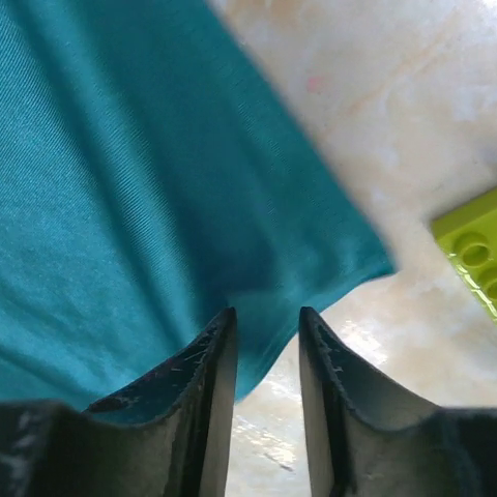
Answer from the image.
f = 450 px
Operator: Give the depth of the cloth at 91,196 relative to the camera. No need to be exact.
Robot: Around 146 millimetres.
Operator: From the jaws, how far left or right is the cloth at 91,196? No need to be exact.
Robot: 58 millimetres to the left.
